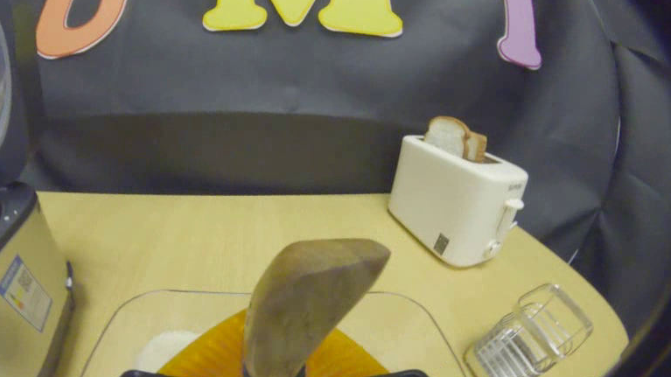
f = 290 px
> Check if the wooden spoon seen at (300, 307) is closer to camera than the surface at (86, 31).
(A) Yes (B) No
A
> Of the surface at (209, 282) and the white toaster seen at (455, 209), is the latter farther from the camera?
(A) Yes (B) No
A
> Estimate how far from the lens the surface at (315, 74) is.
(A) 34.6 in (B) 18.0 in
B
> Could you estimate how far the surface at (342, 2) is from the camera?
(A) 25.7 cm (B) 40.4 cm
B
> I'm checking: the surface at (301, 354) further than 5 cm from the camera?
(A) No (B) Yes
B
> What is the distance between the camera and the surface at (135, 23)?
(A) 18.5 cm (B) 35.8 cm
B
